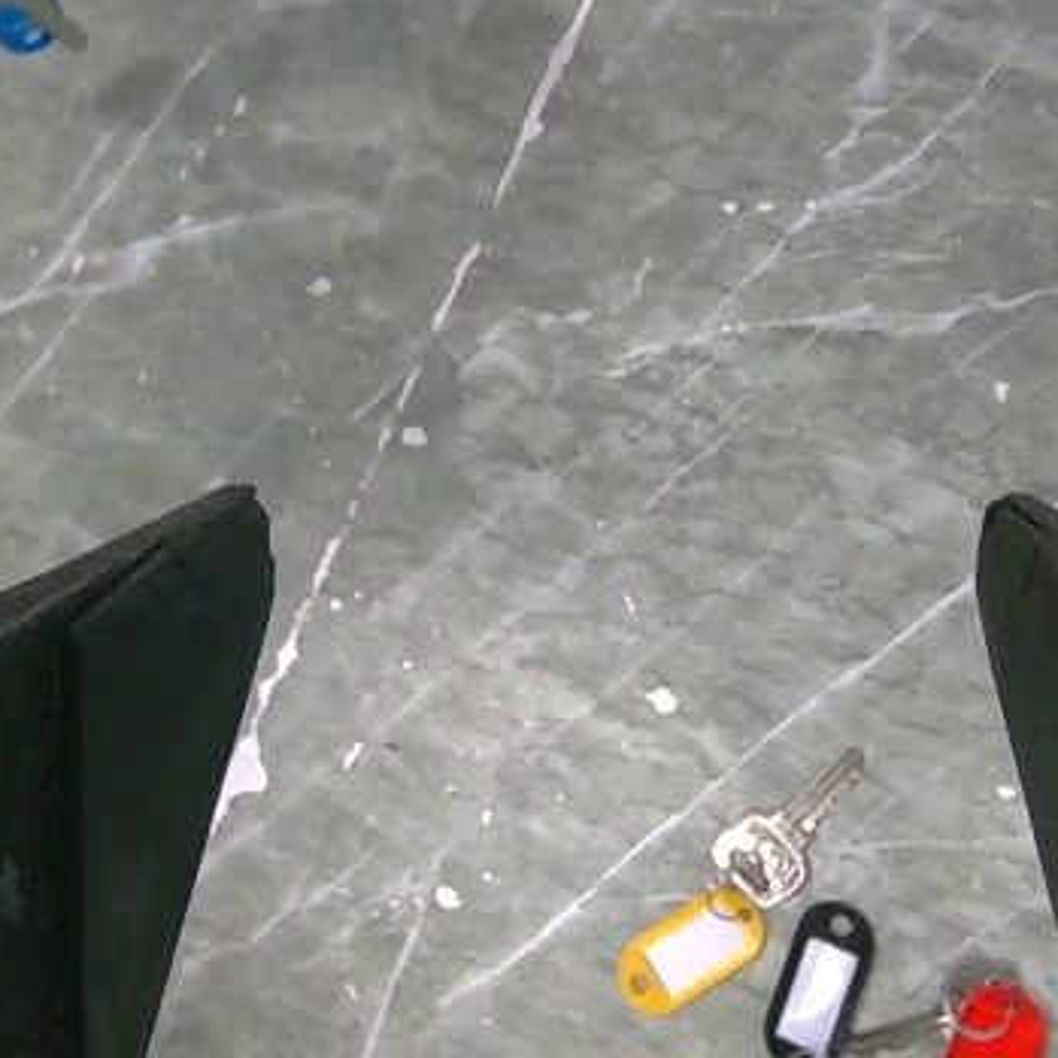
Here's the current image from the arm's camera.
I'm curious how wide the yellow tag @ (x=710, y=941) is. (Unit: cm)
2.2cm or so.
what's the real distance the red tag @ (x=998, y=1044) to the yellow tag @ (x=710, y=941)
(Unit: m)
Roughly 0.081m.
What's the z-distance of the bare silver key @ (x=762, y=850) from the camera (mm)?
It's about 338mm away.
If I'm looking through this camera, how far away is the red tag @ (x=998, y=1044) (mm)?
Approximately 314mm.
